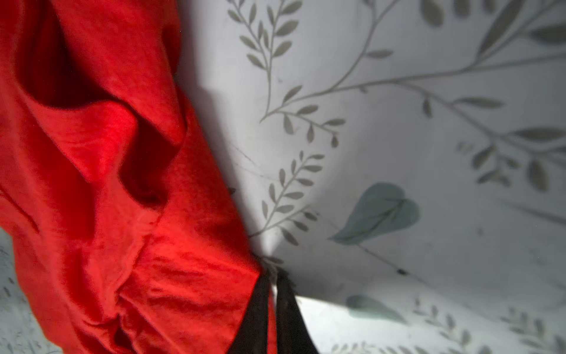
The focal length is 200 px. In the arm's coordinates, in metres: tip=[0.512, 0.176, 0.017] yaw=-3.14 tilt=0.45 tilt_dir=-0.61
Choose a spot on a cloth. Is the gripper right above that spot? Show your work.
Cloth: pixel (138, 269)
Where the gripper would land: (273, 280)
Offset right in the picture ≈ -0.072 m
Offset up in the picture ≈ -0.003 m
Picture right, in the arm's axes = (cos(yaw), sin(yaw)) = (cos(-3.14), sin(-3.14)) = (-1.000, -0.002)
Picture up, in the arm's axes = (-sin(yaw), cos(yaw)) = (0.002, -1.000)
Move = offset right × picture right + offset up × picture up = -0.072 × (-1.000, -0.002) + (-0.003) × (0.002, -1.000) = (0.072, 0.003) m
Target = tip + move = (0.512, 0.176) + (0.072, 0.003) = (0.584, 0.179) m
Distance to move = √(0.072² + 0.003²) = 0.072 m
Lined up (within 0.02 m)? 0.072 ≥ 0.02, so no
